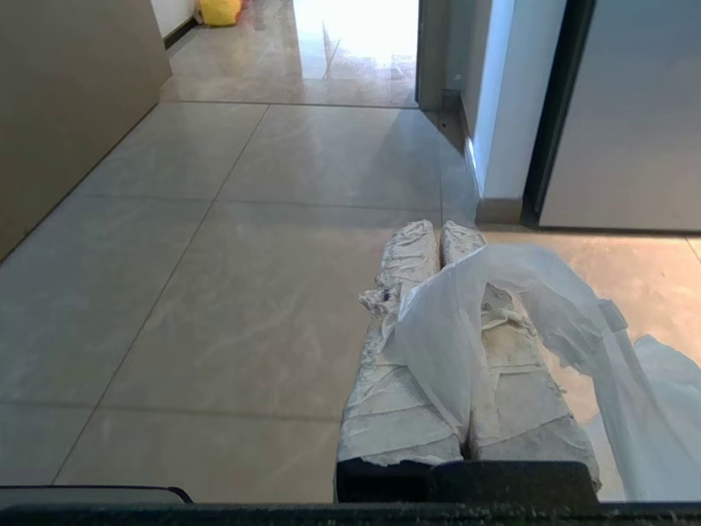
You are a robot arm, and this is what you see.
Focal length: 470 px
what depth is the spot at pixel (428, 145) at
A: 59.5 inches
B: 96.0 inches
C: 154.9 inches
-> A
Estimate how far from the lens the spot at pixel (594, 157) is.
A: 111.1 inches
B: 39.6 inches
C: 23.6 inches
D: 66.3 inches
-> B
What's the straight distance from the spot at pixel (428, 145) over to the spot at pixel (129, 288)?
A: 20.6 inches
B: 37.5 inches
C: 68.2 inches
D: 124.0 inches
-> B
